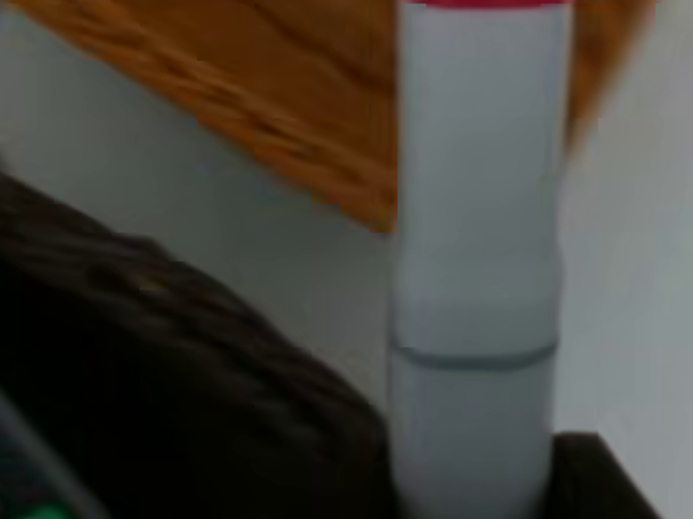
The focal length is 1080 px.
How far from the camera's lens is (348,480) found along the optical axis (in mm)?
109

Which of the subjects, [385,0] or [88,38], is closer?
[88,38]

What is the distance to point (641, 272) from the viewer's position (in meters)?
0.293

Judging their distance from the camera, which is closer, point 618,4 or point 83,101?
point 618,4

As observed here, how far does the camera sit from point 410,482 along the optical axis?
0.342 ft

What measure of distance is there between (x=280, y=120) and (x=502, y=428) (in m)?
0.148

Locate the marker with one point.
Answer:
(475, 242)

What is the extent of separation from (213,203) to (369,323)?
0.057 metres

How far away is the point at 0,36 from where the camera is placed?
327 mm

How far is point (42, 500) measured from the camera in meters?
0.267

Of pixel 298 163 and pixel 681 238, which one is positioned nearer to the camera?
pixel 298 163

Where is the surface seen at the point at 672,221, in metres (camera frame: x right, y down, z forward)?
(0.089, -0.010, 0.290)

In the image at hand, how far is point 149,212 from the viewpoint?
0.321 m

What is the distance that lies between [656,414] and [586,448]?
0.632 ft

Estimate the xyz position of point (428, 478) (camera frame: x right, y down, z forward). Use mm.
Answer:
(8, 20, 101)

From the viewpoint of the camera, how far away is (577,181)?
0.967 ft

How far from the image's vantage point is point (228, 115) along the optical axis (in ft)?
0.786

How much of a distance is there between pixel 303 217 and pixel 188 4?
0.230 ft
